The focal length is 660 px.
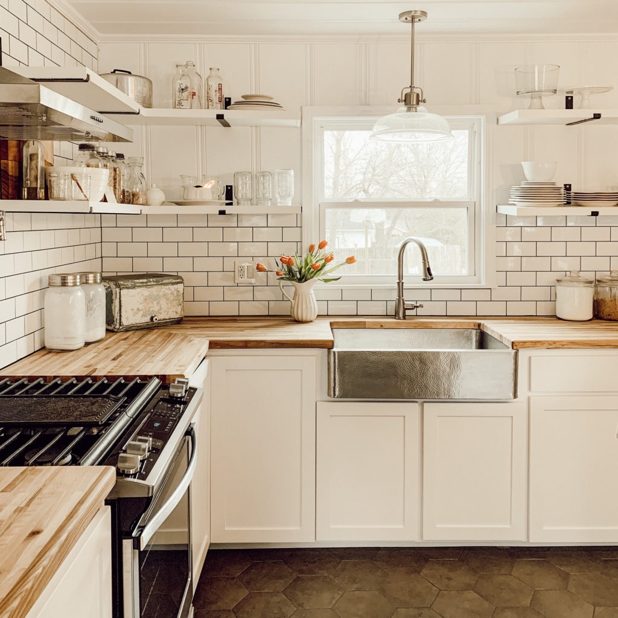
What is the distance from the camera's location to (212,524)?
278cm

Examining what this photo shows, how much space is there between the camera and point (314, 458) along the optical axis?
9.05 ft

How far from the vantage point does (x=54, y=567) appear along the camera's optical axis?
3.36ft

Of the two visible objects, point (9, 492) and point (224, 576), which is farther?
point (224, 576)

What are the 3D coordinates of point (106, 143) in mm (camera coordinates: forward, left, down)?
(2824, 869, -711)

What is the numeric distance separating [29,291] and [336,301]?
4.97 ft

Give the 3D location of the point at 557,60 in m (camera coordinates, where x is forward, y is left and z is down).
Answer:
(3.31, -1.25, -1.25)

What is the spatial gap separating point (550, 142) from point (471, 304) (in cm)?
91

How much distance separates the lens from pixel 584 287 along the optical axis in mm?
3166

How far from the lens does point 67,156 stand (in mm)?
2848

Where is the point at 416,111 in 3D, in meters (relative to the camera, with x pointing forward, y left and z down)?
(2.72, -0.44, -0.82)

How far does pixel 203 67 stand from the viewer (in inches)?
131

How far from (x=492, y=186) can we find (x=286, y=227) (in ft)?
3.51

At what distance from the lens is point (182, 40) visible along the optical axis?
3.29 metres

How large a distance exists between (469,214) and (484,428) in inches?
47.5

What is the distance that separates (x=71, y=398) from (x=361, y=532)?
1.45 meters

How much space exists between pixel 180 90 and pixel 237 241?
777mm

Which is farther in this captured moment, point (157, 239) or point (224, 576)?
point (157, 239)

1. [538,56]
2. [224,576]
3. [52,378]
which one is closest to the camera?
[52,378]

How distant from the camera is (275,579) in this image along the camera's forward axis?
2.64m

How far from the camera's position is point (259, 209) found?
310 cm

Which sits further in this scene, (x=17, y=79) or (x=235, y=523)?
(x=235, y=523)

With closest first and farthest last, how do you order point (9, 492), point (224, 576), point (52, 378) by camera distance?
point (9, 492) < point (52, 378) < point (224, 576)
